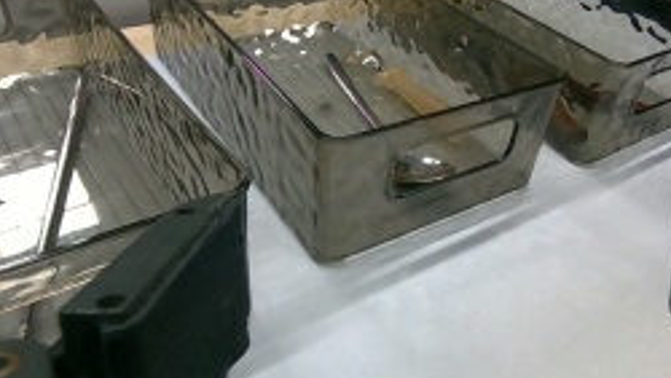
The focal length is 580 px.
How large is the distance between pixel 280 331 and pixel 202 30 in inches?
7.01

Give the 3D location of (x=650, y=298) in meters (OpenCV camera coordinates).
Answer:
(0.162, 0.057, 0.281)

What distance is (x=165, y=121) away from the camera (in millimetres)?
284

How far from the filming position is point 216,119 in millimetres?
364

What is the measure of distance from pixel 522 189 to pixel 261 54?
0.228m

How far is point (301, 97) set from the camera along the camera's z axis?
0.413 meters

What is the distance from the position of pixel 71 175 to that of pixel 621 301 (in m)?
0.296

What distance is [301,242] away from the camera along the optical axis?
0.984ft

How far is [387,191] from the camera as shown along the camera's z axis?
0.278 metres

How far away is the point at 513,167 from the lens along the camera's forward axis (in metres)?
0.328

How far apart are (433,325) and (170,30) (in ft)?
0.858

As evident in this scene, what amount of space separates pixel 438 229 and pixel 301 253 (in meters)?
0.076

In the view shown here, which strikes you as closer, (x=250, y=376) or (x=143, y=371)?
(x=143, y=371)

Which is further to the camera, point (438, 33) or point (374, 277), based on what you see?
point (438, 33)

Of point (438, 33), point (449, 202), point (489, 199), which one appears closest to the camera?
point (449, 202)

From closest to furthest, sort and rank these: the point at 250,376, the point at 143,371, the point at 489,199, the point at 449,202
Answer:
the point at 143,371 < the point at 250,376 < the point at 449,202 < the point at 489,199

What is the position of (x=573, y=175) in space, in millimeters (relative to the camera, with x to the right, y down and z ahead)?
(154, -9, 361)

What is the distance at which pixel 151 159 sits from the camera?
12.89 inches

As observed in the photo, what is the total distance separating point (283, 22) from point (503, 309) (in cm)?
32.0

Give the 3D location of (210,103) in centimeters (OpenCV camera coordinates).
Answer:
(-7.4, -5.2, 36.5)

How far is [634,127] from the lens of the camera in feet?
1.235

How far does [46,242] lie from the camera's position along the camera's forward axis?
0.959 ft
